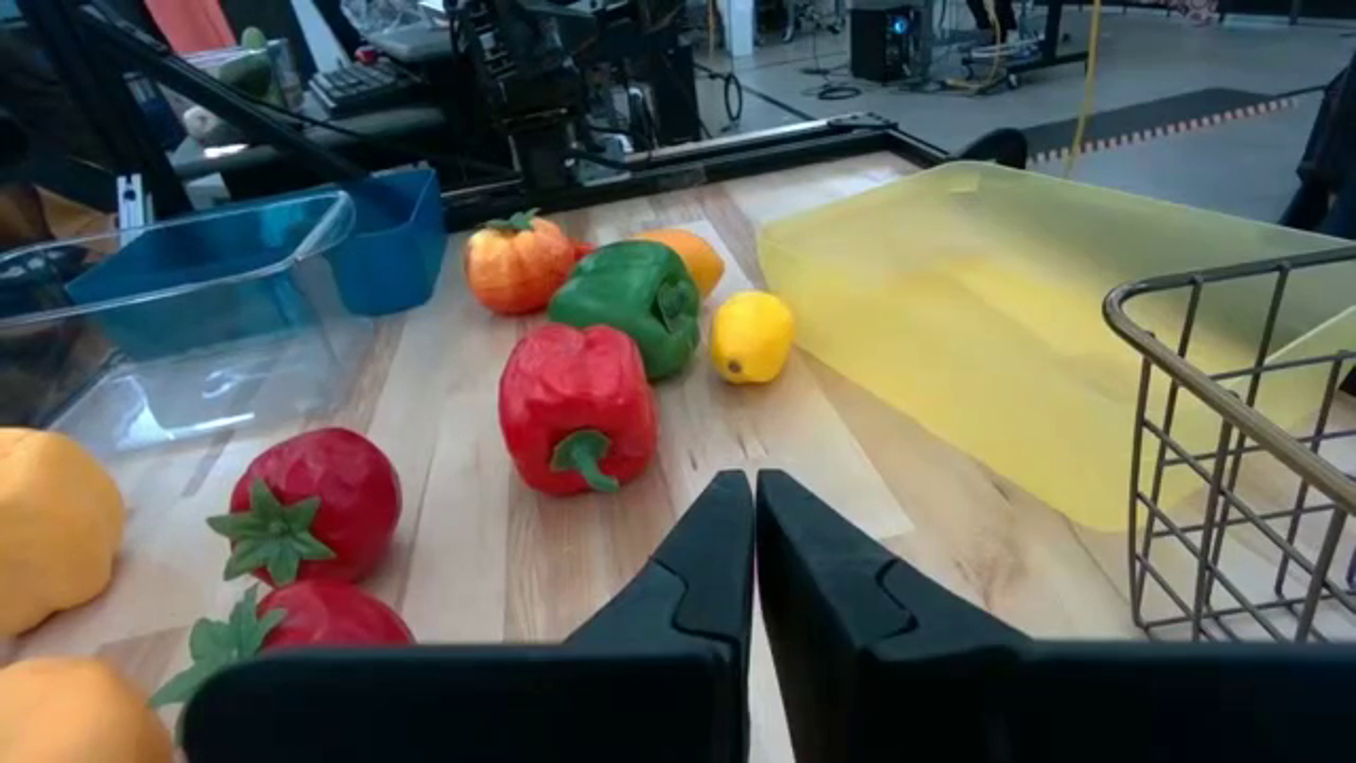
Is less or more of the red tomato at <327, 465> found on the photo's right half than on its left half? less
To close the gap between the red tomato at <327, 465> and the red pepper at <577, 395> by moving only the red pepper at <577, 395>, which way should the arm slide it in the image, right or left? left
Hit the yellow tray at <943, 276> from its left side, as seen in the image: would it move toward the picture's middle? no
